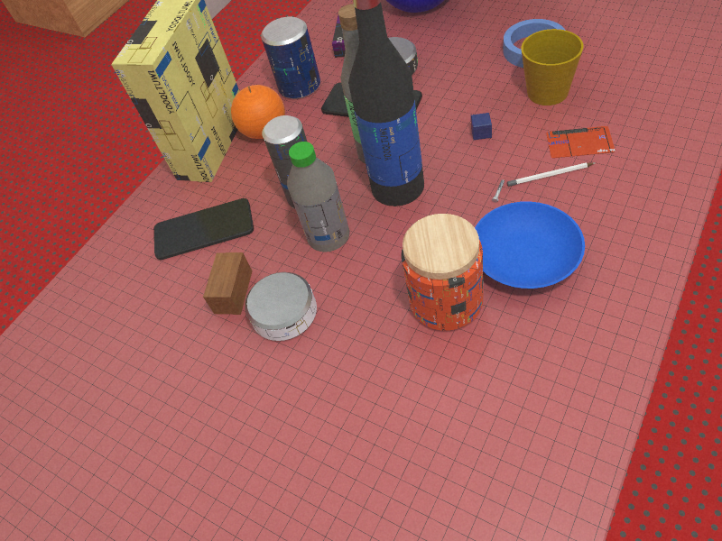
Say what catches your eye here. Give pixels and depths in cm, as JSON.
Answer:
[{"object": "phone", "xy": [202, 228], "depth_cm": 89.2}, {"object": "card", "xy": [580, 142], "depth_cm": 88.1}, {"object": "can", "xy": [291, 57], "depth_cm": 97.7}, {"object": "cup", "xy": [550, 77], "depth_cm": 88.6}]

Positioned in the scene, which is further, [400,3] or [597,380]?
[400,3]

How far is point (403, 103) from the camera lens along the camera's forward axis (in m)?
0.737

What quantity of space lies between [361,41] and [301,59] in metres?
0.320

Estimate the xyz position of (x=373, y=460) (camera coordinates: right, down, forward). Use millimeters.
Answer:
(13, 201, 660)

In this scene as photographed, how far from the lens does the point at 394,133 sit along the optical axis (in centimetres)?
76.4

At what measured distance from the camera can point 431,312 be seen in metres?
0.706

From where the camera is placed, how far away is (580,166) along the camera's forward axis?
0.847m

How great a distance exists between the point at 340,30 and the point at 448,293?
629mm

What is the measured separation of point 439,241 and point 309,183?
0.180 m

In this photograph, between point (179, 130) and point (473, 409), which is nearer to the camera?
point (473, 409)

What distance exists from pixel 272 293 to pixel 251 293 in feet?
0.089

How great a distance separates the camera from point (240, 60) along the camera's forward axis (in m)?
2.292

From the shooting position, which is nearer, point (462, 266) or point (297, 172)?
point (462, 266)

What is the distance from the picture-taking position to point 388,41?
69.9 centimetres

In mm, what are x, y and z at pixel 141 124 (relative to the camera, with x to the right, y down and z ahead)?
(-762, -505, 2160)

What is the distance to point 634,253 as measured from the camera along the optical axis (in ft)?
2.490

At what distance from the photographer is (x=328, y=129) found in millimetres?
987
